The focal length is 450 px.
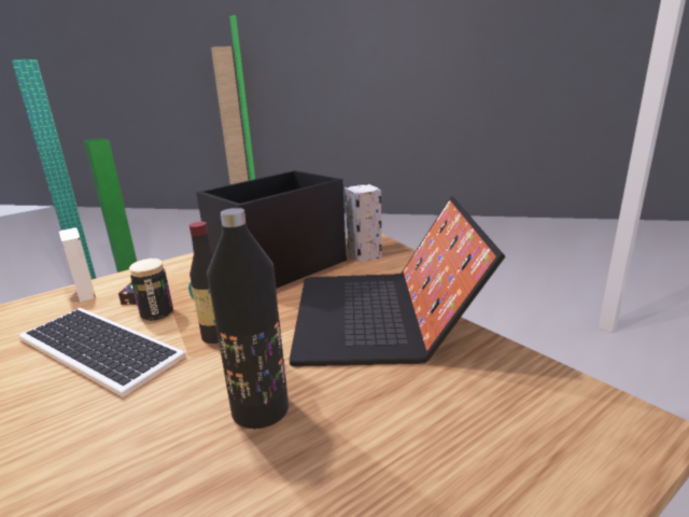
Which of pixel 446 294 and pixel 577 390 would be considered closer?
pixel 577 390

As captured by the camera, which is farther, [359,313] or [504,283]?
[504,283]

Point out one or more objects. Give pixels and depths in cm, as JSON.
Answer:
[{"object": "jar", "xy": [151, 289], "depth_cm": 91.6}, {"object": "box", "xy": [364, 222], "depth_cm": 115.7}, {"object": "laptop", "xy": [396, 301], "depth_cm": 96.0}, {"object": "keyboard", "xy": [103, 350], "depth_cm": 81.5}]

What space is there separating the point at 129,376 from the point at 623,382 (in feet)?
5.54

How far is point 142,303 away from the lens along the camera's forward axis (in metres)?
0.93

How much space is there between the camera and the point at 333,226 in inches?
45.09

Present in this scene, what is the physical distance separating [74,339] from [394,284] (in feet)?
2.21

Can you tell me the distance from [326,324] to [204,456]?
350mm

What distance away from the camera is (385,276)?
3.543 feet

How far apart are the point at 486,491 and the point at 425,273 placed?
471 mm

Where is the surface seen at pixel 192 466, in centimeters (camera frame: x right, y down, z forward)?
(-20.0, 27.3, 58.2)

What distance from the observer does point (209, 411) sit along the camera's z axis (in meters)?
0.68

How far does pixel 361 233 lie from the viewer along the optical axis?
116.4cm

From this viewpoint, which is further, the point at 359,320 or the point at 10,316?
the point at 10,316

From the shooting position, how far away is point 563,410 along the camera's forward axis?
26.06 inches

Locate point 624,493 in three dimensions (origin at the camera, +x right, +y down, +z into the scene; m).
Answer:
(0.319, 0.268, 0.535)

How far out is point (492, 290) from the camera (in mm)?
2415

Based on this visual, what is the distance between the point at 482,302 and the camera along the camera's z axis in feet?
7.54
